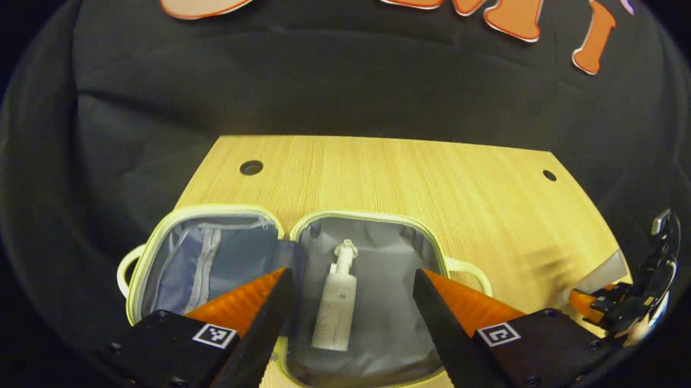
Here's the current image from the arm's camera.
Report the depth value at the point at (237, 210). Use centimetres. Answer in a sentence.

The camera is separated from the point at (237, 210) by 38.1 cm.

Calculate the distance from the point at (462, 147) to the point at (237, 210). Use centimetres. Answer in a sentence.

The estimated distance from the point at (237, 210) to the point at (462, 147) is 63.4 cm.

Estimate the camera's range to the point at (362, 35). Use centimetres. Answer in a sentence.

From where the picture was taken, the point at (362, 35) is about 36.6 cm away.

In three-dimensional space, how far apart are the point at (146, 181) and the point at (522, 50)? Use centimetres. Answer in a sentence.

Between the point at (146, 181) and the point at (522, 50), the distance is 114.9 cm.

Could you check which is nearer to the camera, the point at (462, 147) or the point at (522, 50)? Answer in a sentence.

The nearer to the camera, of the point at (462, 147) and the point at (522, 50), is the point at (522, 50).

